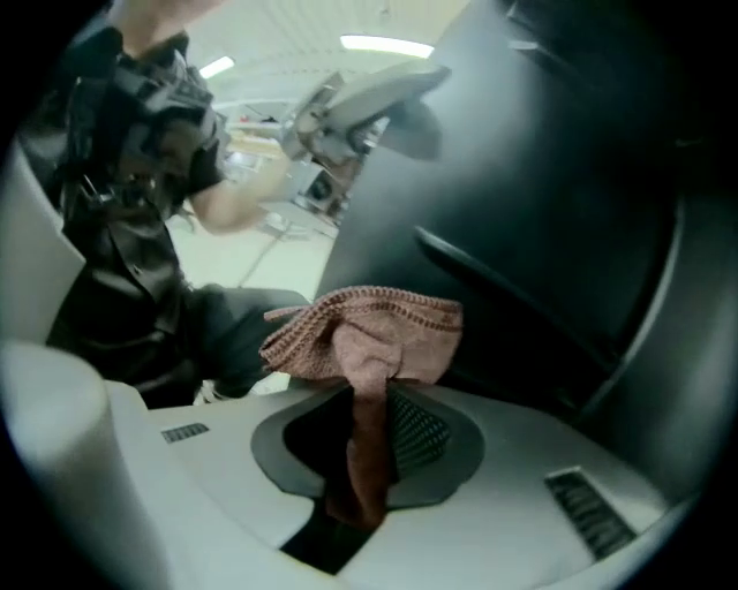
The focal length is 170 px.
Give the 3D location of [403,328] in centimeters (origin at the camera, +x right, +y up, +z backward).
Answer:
(2.1, -2.5, -10.9)

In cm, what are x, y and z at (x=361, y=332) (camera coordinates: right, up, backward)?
(-0.5, -2.6, -10.8)

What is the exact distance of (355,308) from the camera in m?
0.11

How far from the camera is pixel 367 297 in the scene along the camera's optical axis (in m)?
0.11

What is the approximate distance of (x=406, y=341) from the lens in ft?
0.35

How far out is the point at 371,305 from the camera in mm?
110

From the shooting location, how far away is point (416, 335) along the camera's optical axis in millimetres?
109

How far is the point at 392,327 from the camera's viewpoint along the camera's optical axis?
4.29 inches

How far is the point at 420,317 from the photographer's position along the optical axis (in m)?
0.11

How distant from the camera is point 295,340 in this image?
106mm

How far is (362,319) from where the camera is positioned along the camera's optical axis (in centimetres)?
10.9
